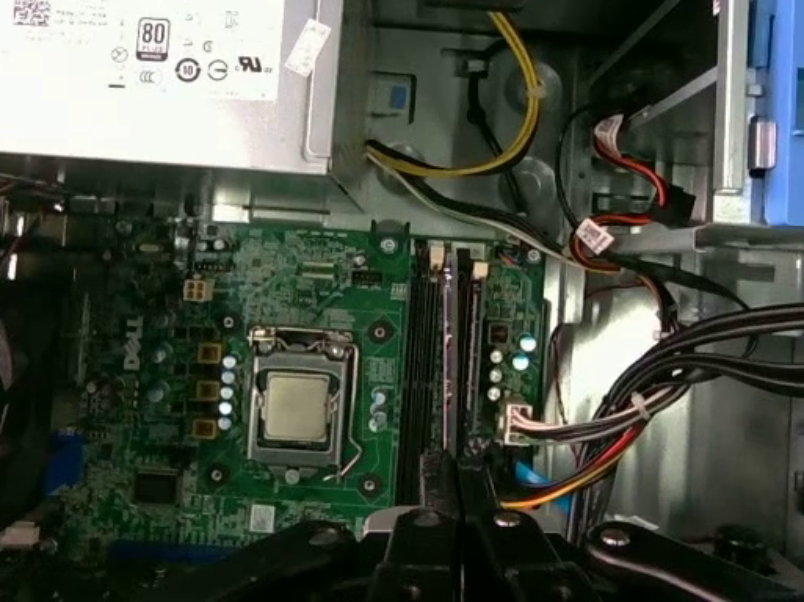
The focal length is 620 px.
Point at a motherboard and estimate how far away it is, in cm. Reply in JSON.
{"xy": [259, 362], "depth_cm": 30.2}
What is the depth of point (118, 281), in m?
0.31
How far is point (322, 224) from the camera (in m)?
0.31
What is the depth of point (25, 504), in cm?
24.0
